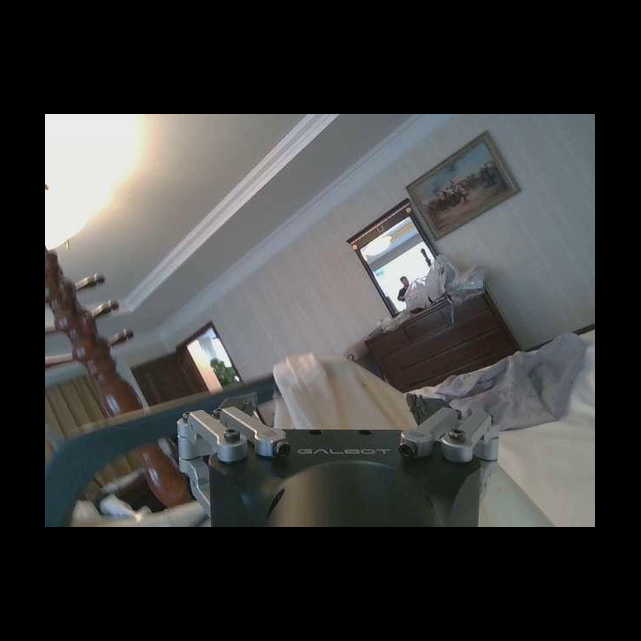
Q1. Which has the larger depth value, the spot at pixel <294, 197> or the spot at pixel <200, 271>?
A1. spot at pixel <200, 271>

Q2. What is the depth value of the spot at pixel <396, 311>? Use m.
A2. 3.54

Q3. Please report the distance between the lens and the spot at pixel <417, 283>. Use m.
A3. 3.15

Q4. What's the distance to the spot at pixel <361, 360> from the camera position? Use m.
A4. 3.22

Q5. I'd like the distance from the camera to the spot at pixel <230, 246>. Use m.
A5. 3.74

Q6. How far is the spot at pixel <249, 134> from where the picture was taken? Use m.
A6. 2.39

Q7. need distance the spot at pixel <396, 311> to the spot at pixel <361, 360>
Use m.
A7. 0.70

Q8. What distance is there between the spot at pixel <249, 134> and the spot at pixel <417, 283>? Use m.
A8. 1.90

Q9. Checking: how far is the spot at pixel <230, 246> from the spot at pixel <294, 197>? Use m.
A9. 0.92

